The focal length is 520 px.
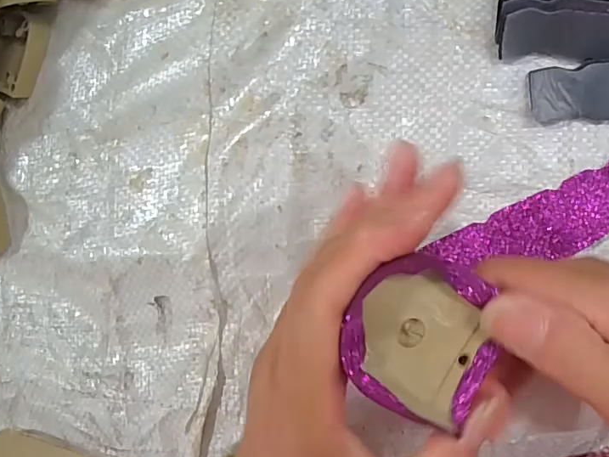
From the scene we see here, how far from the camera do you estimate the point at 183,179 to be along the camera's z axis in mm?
290

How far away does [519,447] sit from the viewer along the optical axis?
23.6 centimetres

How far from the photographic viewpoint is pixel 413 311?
15.5 centimetres

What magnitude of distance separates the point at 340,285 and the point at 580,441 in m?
0.191

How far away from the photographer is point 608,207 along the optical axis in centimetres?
24.2

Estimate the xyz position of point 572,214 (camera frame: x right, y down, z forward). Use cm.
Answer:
(13.8, -1.1, 24.7)

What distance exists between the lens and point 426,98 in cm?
26.4

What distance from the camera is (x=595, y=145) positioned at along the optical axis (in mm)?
246

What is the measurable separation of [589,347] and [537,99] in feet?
0.502

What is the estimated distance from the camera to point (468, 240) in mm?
260

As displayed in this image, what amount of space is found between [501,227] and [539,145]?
49mm

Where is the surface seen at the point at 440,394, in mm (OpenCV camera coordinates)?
(43, 54, 159)

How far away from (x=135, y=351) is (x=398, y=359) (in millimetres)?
205

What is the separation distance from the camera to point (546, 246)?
0.821 feet

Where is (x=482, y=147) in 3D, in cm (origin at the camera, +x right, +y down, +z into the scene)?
(8.9, -4.4, 25.9)

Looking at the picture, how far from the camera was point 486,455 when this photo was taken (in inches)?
9.34
